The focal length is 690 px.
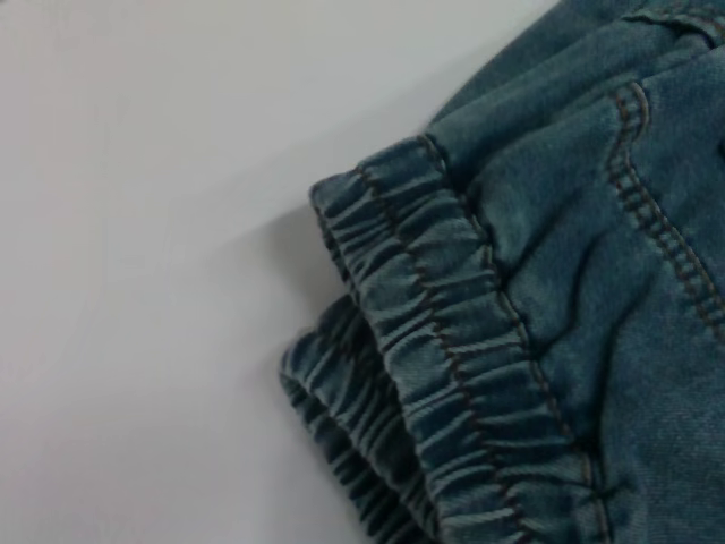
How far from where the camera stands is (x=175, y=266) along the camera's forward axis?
0.221 meters

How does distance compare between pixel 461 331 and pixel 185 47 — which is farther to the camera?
pixel 185 47

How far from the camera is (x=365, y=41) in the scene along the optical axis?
0.798 feet

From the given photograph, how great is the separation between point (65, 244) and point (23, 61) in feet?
0.255

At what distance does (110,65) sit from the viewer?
250mm

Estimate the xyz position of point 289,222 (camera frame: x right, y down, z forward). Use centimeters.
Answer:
(-2.1, -1.7, 22.3)

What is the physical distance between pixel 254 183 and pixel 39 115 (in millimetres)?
84

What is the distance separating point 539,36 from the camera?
23.3cm

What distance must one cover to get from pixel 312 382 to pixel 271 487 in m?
0.032

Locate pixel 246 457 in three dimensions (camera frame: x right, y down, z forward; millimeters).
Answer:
(-31, 52, 199)

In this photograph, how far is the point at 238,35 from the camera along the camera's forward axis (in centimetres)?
24.9

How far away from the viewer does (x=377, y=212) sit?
200mm

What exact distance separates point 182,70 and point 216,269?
77mm

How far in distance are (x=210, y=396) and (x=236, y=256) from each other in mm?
45

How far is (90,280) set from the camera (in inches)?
8.76

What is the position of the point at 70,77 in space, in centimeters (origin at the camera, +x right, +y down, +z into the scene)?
(-10.2, -7.1, 25.0)

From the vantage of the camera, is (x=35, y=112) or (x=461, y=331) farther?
(x=35, y=112)

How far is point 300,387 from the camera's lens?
202mm

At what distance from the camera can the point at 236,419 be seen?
20.3cm

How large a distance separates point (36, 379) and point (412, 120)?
0.145 m

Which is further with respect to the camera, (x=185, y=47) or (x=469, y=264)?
(x=185, y=47)
